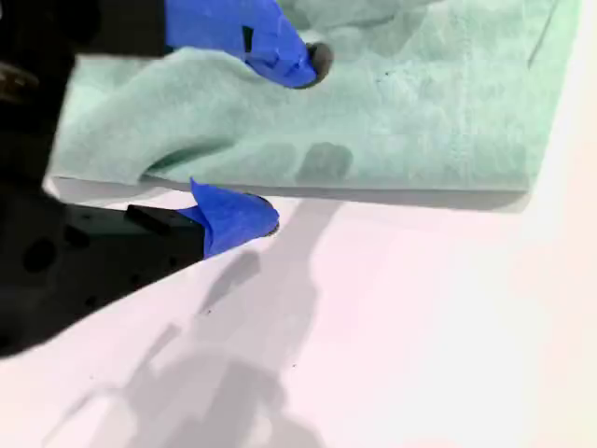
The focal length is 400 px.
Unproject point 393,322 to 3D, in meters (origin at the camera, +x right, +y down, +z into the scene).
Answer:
(0.027, 0.042, 0.145)

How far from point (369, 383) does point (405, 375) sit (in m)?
0.012

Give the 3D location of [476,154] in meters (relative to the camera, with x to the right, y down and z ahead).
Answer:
(0.058, -0.025, 0.150)

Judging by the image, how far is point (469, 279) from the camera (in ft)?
0.470

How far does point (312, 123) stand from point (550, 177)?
0.099m

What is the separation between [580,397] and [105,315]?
0.610 ft

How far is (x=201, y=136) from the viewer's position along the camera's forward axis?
0.193m

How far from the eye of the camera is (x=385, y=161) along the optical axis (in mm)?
162

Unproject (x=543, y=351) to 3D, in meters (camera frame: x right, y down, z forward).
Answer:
(0.069, 0.046, 0.127)

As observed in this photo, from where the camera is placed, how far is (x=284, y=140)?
18.4cm

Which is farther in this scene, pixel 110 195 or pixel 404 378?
pixel 110 195

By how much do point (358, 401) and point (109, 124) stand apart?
0.178 metres

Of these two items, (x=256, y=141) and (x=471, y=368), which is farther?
(x=256, y=141)

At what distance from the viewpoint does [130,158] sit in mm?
197

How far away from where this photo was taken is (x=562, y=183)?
5.82 inches

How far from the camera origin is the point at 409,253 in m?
0.155

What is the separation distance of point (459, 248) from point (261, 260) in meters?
0.081

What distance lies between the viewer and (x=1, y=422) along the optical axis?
18.0 centimetres

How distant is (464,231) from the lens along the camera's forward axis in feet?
0.498

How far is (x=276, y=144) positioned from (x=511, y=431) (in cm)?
14.5
